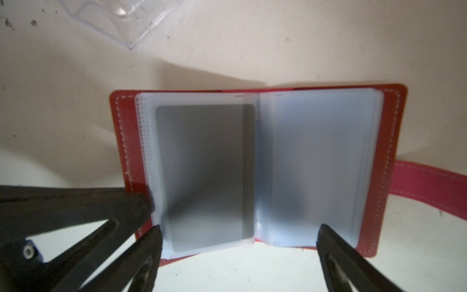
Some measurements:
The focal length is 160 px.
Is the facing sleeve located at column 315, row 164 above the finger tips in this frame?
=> yes
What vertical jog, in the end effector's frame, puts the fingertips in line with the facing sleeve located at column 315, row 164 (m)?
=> up: 0.035 m
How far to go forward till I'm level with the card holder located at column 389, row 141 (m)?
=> 0.019 m
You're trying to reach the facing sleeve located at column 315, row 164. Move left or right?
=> right
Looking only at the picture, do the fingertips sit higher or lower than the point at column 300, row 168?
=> lower
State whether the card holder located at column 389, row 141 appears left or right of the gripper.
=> right
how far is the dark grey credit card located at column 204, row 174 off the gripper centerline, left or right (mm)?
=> left: 18 mm
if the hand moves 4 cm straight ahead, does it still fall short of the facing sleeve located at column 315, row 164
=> no
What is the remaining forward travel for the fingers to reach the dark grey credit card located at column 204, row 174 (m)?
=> 0.011 m
